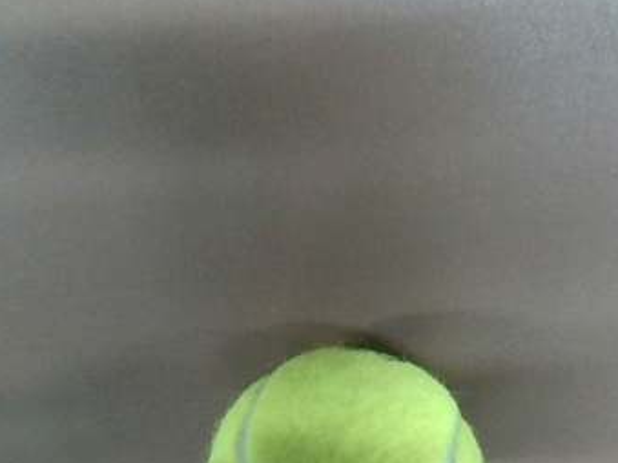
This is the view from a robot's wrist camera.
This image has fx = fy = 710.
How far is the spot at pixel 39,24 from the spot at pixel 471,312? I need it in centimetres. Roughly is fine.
13 centimetres.
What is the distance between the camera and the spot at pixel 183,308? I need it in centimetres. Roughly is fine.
20 centimetres.
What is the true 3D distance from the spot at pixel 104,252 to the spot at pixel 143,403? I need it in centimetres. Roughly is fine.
5 centimetres.
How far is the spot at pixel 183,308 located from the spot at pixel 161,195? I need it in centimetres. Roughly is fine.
3 centimetres.
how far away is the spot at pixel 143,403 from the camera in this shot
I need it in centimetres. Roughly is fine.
21 centimetres.
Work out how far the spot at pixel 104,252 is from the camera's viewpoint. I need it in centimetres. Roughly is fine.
20 centimetres.
